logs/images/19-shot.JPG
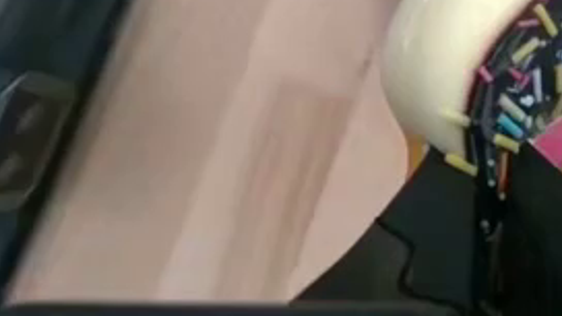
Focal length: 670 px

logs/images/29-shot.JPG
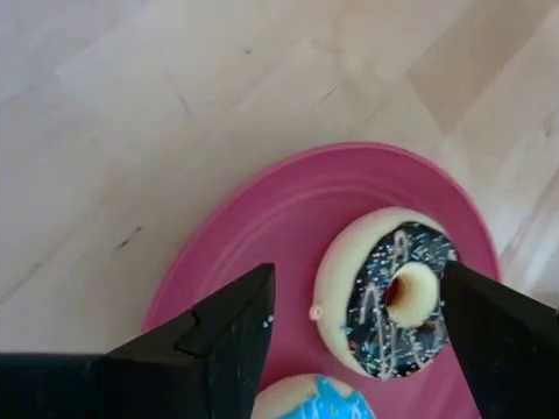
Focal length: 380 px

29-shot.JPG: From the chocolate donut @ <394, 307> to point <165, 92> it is 13.8 centimetres.
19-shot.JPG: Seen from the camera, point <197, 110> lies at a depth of 27.8 centimetres.
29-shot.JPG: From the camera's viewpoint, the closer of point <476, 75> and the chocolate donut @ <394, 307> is the chocolate donut @ <394, 307>.
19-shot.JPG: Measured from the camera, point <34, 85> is 23.5 centimetres away.
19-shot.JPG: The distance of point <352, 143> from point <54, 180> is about 11.6 centimetres.
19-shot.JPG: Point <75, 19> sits 27.0 centimetres from the camera.
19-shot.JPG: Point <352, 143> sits 27.4 centimetres from the camera.
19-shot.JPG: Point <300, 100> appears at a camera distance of 27.5 centimetres.
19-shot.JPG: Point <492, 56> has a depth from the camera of 9.1 centimetres.
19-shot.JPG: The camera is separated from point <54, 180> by 28.2 centimetres.
